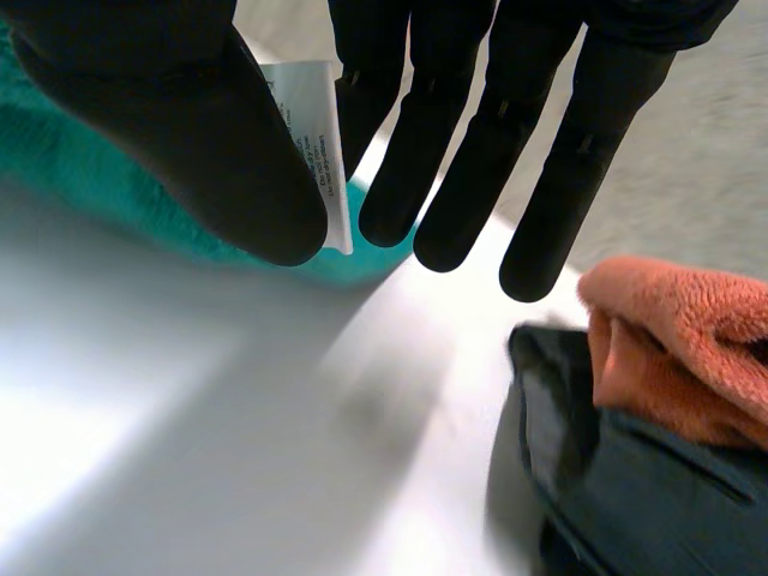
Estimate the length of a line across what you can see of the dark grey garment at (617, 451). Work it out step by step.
Real span ≈ 9.7 cm
Endpoints: (522, 451), (760, 451)
Apparent span = 760 − 522 = 238 px
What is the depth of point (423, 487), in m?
0.214
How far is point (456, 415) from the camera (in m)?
0.260
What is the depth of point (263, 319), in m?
0.236
